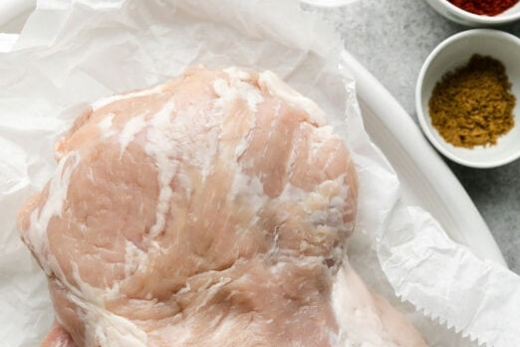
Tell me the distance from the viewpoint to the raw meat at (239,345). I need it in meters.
roughly 0.571 m
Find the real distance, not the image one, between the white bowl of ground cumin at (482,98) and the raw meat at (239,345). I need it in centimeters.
roughly 18.9 cm
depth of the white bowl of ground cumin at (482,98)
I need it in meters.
roughly 0.673 m
